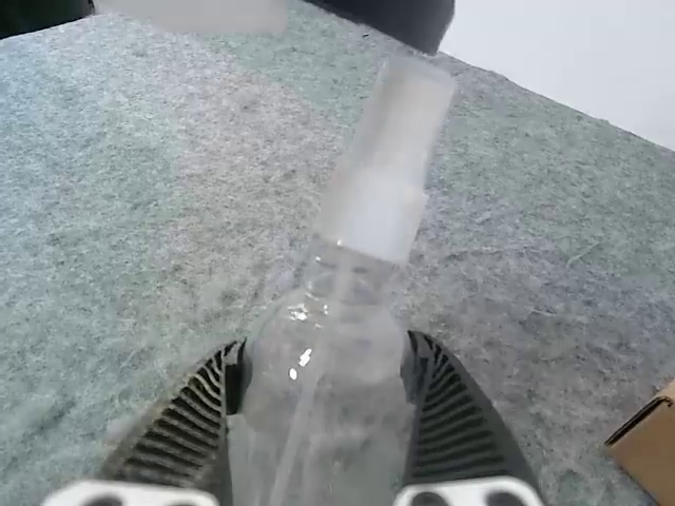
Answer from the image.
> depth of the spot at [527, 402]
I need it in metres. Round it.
About 0.24 metres
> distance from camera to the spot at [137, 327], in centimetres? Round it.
About 24 centimetres
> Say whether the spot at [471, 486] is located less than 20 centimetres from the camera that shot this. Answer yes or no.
Yes
